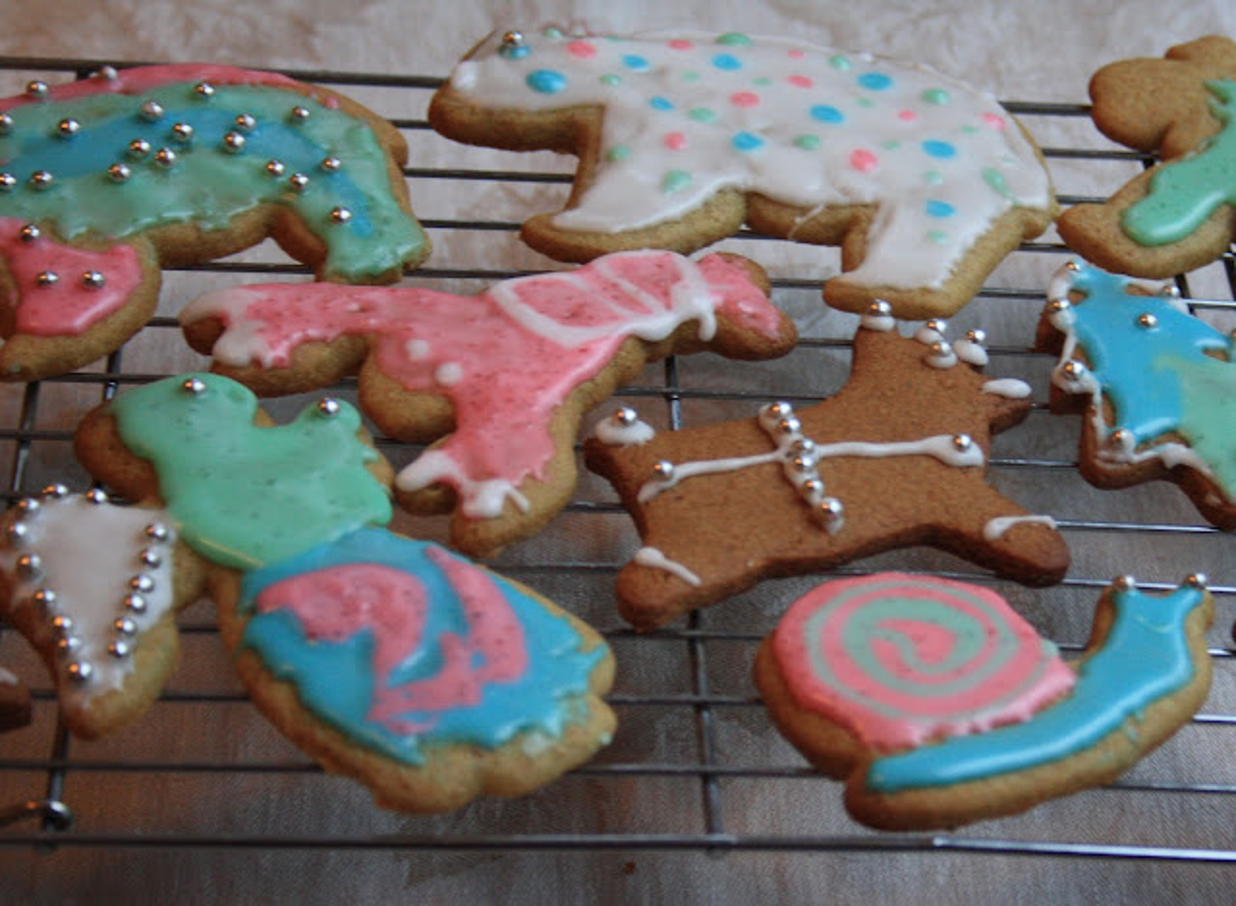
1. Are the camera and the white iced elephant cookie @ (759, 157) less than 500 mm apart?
Yes.
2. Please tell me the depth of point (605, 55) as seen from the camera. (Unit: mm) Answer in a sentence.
That's 361 mm.
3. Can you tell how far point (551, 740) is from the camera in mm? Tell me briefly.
About 275 mm from the camera.
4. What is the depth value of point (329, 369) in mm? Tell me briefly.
Approximately 319 mm.
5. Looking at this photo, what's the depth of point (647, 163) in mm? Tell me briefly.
About 344 mm from the camera.
